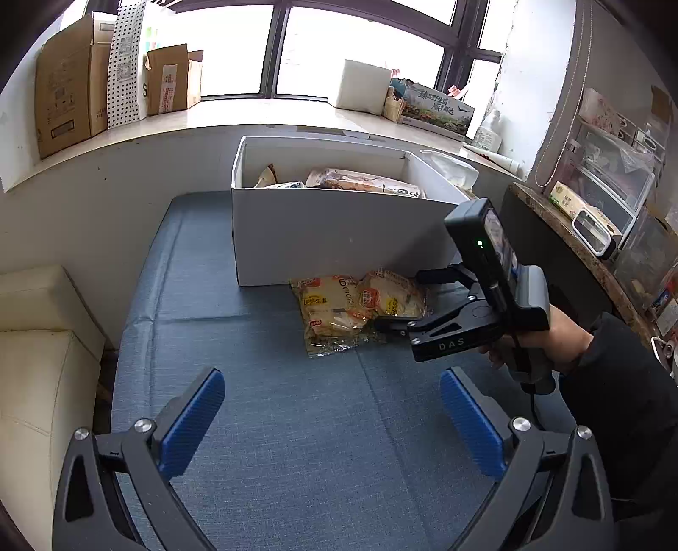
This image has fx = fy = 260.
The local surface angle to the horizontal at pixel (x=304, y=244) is 90 deg.
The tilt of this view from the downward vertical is 48 deg.
